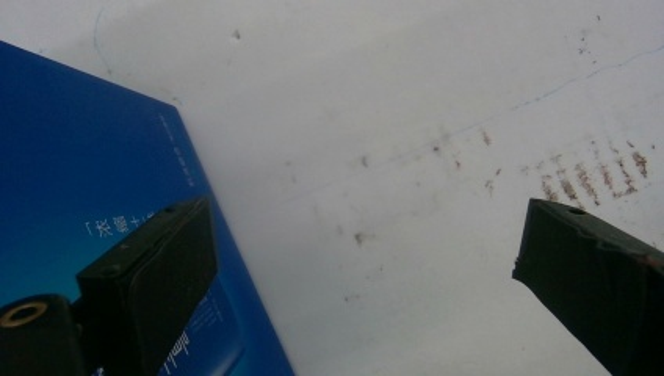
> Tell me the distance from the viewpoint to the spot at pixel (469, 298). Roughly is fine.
9 in.
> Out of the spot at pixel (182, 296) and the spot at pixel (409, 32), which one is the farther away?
The spot at pixel (409, 32).
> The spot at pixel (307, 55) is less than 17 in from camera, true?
Yep.
